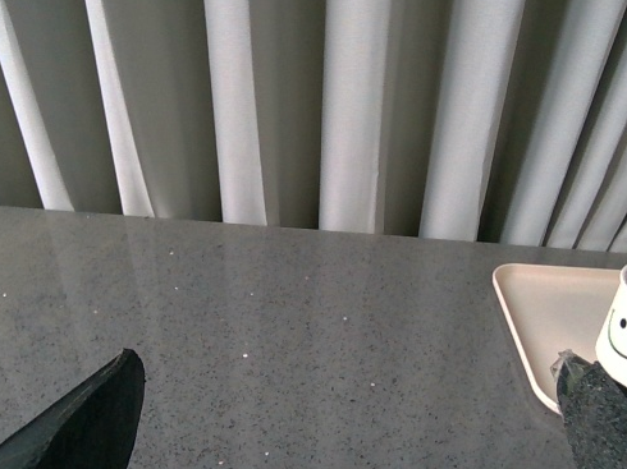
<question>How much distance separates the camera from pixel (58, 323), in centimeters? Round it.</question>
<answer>Approximately 49 centimeters.</answer>
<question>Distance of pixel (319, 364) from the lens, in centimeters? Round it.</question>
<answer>Approximately 45 centimeters.</answer>
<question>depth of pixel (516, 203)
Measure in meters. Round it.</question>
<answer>Approximately 0.64 meters.</answer>
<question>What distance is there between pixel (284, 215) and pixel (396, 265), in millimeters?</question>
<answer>Approximately 173 millimeters.</answer>
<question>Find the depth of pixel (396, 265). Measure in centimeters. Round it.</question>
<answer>Approximately 60 centimeters.</answer>
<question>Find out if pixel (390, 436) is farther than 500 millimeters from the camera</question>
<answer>No.</answer>
